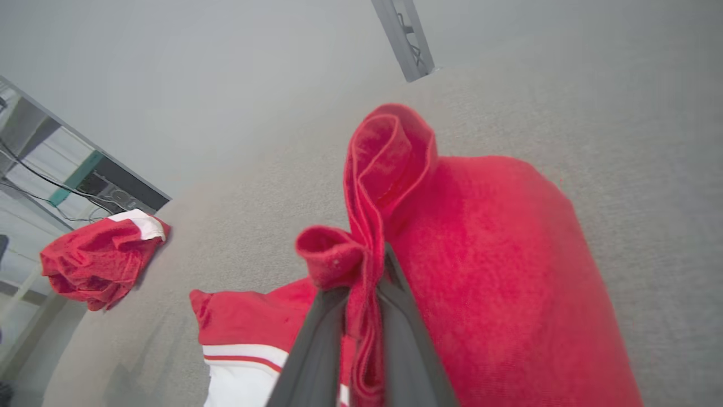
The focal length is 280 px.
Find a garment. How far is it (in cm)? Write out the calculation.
Location: (94, 260)
Opposite edges: (66, 297), (128, 211)
Size in pixels = sqrt((128 - 66)^2 + (297 - 211)^2) = 106 px
Physical size: about 14.8 cm
Distance = focal length * physical size / size in pixels = 280 * 14.8 / 106 = 39.1 cm
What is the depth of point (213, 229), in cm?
37.2
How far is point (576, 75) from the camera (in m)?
0.216
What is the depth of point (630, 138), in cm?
16.3
